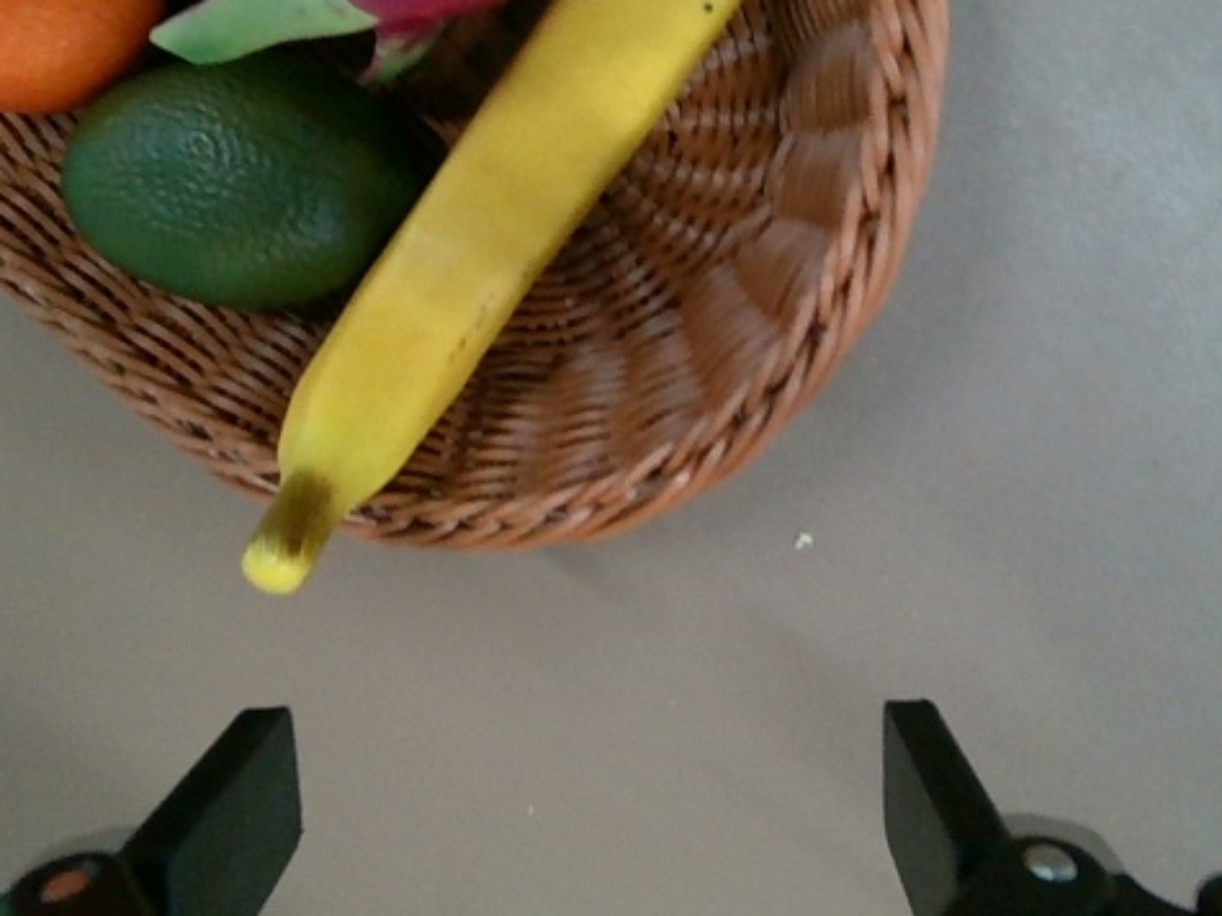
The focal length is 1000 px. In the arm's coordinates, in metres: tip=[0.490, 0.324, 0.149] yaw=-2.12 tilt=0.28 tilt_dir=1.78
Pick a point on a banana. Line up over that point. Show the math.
Banana: pixel (608, 60)
Spot straight below the gripper: (675, 512)
Gap right in the picture ≈ -0.017 m
Gap up in the picture ≈ 0.104 m
Picture right, in the arm's axes = (cos(yaw), sin(yaw)) = (cos(-2.12), sin(-2.12)) = (-0.522, -0.853)
Picture up, in the arm's axes = (-sin(yaw), cos(yaw)) = (0.853, -0.522)
Move = gap right × picture right + gap up × picture up = -0.017 × (-0.522, -0.853) + 0.104 × (0.853, -0.522) = (0.098, -0.040) m
Goal = tip + move = (0.490, 0.324) + (0.098, -0.040) = (0.588, 0.284) m
Distance to move = √(0.098² + (-0.040)²) = 0.106 m
Lined up to begin with (within 0.02 m)? 0.106 ≥ 0.02, so no
